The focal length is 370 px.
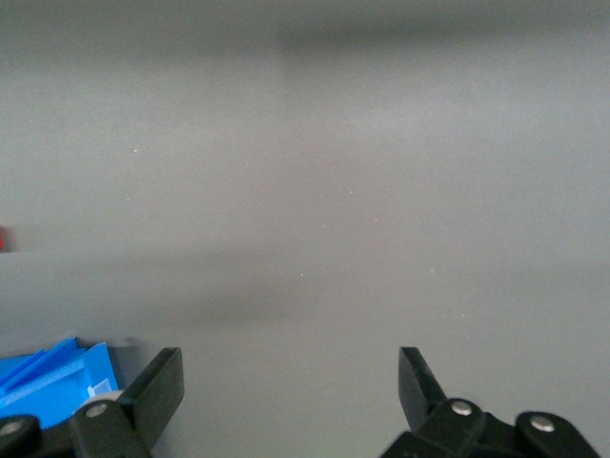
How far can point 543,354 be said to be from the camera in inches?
22.26

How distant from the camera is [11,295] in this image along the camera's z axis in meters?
0.560

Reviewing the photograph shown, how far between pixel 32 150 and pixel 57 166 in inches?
1.53

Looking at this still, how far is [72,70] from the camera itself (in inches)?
19.31

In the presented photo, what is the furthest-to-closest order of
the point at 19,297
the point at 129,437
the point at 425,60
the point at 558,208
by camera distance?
the point at 19,297 > the point at 558,208 > the point at 425,60 > the point at 129,437

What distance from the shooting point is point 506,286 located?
54.6 cm

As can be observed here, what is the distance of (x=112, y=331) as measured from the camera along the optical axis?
56.6 centimetres

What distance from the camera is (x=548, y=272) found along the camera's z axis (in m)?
0.540

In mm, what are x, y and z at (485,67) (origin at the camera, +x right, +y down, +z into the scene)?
(236, -216, 485)

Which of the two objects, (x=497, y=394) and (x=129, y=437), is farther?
(x=497, y=394)

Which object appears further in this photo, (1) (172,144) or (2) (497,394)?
(2) (497,394)

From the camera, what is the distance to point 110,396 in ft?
1.641

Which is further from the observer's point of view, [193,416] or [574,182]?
[193,416]

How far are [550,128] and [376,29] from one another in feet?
0.894

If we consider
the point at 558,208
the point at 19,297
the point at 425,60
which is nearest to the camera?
the point at 425,60

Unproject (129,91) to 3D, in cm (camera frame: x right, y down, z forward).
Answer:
(-24.2, -18.9, 49.6)

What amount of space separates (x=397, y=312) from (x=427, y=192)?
0.606ft

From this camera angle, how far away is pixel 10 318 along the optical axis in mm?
566

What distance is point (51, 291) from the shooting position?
558mm

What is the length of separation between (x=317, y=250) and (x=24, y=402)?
18.17 inches

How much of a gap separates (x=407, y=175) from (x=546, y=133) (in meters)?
0.196

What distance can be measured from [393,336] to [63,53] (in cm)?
61.0

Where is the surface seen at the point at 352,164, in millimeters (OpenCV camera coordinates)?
(63, -92, 517)
